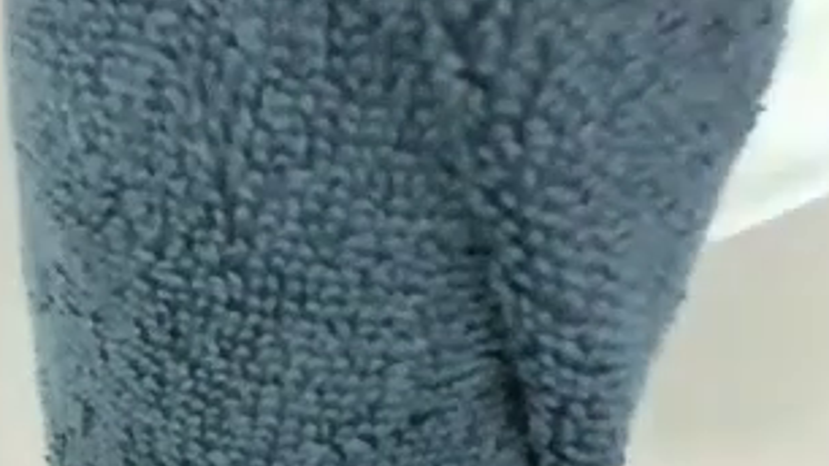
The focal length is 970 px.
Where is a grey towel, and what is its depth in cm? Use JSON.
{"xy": [388, 182], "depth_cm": 7.4}
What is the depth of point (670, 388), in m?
0.39
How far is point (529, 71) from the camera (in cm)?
6.9
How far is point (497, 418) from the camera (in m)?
0.08
